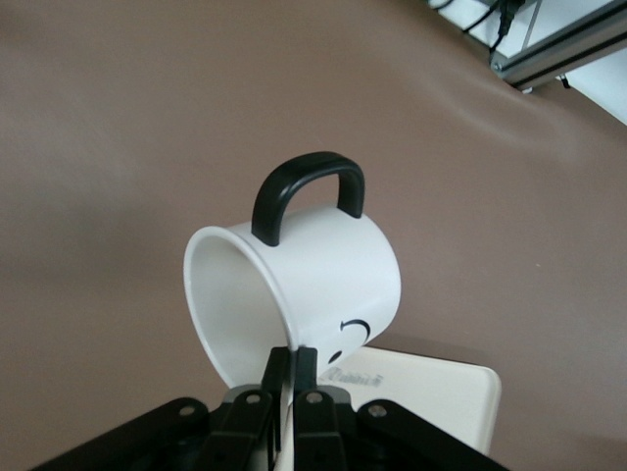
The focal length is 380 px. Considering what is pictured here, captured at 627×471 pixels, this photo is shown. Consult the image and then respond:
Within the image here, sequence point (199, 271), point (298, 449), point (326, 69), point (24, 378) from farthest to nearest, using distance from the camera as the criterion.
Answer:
point (326, 69) > point (24, 378) > point (199, 271) > point (298, 449)

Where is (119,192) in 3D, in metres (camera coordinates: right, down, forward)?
(-0.215, -0.051, 0.411)

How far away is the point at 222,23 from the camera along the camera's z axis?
43.9 cm

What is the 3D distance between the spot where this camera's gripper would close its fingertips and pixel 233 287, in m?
0.063

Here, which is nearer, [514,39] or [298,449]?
[298,449]

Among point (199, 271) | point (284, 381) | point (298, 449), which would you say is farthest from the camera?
point (199, 271)

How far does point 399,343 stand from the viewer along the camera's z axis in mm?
513

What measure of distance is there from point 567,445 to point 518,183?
1.405ft

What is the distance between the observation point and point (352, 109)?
48.7 cm

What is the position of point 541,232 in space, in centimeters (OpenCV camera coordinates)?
(34.4, -1.2, 57.7)

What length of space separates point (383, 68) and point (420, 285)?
11.56 inches

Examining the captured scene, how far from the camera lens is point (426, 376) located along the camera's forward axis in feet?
1.716

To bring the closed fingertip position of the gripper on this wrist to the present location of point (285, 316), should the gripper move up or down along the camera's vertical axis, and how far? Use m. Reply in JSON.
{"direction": "up", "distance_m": 0.033}

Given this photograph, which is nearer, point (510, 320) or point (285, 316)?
point (285, 316)

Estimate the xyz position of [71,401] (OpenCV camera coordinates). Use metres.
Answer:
(-0.261, 0.172, 0.399)

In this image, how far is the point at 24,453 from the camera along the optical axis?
15.27 inches

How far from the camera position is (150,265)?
42.1 cm

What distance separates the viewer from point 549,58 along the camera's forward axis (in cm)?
47.3

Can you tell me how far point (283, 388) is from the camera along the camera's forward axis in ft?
0.462

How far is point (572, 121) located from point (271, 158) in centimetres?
47.6

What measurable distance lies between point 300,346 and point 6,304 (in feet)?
1.264

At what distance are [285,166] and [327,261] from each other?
0.044 metres

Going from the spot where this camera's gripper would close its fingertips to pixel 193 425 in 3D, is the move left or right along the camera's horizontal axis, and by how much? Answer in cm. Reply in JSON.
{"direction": "left", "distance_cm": 2.5}

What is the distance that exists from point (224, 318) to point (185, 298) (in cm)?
25.0

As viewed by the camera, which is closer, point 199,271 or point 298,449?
point 298,449

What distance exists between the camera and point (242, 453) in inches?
3.50

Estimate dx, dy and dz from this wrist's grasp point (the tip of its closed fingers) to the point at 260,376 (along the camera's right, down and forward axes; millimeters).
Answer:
(-20, 11, 40)
